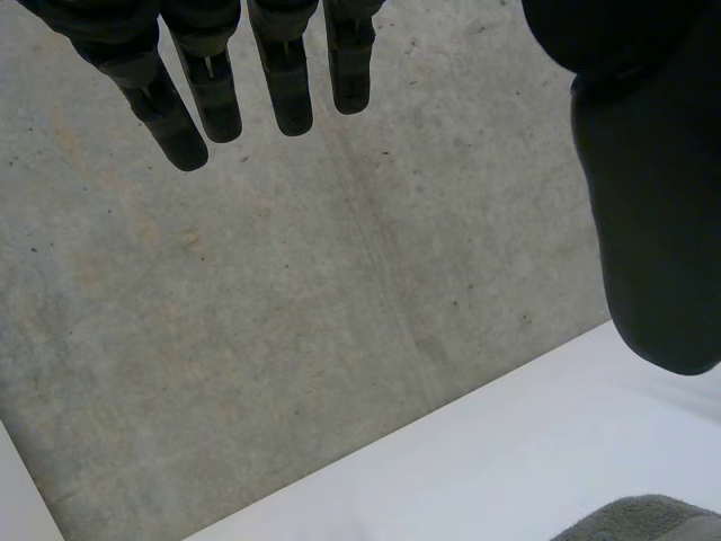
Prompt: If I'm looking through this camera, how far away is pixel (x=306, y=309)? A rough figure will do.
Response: It's about 0.69 m away.

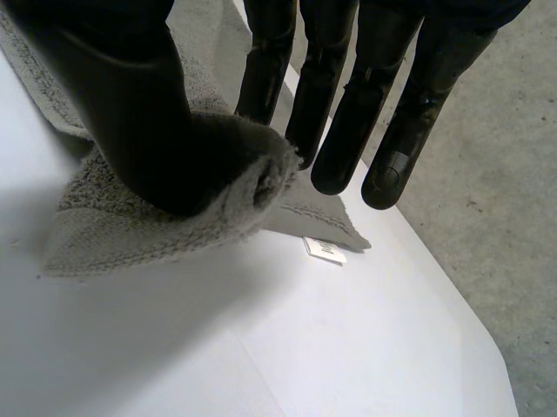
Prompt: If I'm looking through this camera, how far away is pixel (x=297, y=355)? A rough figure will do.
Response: It's about 0.17 m away.

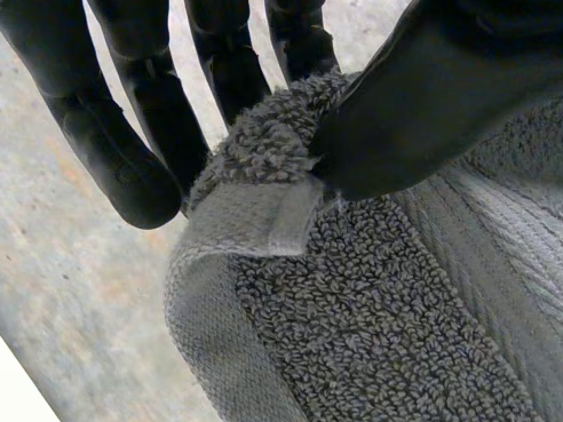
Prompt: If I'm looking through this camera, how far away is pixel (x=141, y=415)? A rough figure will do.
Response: It's about 0.65 m away.

